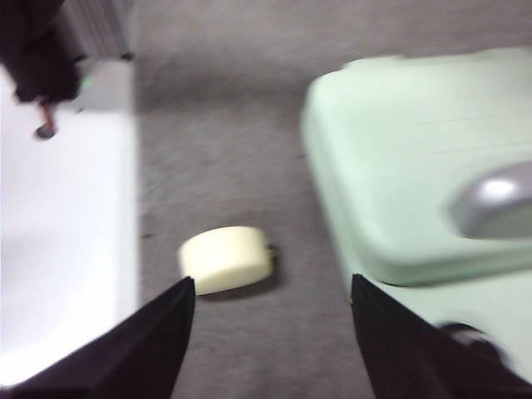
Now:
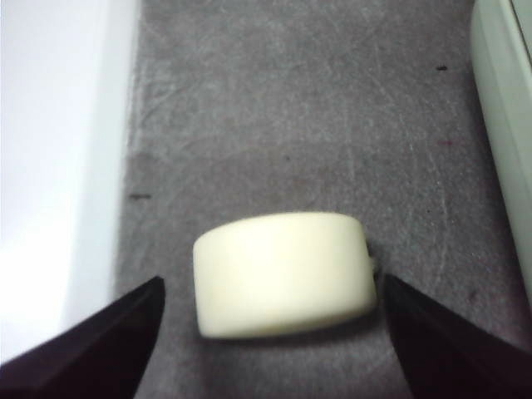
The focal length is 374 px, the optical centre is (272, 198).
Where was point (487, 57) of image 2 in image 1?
[310, 151]
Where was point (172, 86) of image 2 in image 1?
[160, 178]
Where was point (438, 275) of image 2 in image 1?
[305, 255]
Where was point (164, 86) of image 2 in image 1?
[156, 179]
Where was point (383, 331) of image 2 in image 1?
[280, 284]
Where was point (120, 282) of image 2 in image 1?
[142, 279]
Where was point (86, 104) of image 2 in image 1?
[113, 192]
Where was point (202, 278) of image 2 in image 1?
[187, 260]
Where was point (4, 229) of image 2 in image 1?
[74, 261]
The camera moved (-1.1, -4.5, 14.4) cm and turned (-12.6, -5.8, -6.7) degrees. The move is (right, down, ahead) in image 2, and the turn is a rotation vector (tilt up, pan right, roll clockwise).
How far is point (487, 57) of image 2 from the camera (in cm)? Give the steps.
Same point in image 1: (310, 151)
Lens distortion: small
With the camera's turn undone = (310, 151) rotated by (12.6, 5.8, 6.7) degrees = (363, 70)
Disparity in x = 363 − 487 = -124 px
Pixels from centre = 363 − 272 = 91 px
Depth = (focal length × move right − pixels from centre × move ahead) ÷ disparity = (374 × (-1.1) − 91 × 14.4) ÷ (-124) = (-411.4 − 1310.4) ÷ (-124) = -1721.8 ÷ (-124) = 13.9 cm
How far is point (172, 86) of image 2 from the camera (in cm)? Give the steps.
Same point in image 1: (160, 178)
Lens distortion: small
With the camera's turn undone = (160, 178) rotated by (12.6, 5.8, 6.7) degrees = (205, 84)
Disparity in x = 205 − 172 = 33 px
Pixels from centre = 205 − 272 = -67 px
Depth = (focal length × move right − pixels from centre × move ahead) ÷ disparity = (374 × (-1.1) − (-67) × 14.4) ÷ 33 = (-411.4 − (-964.8)) ÷ 33 = 553.4 ÷ 33 = 16.8 cm
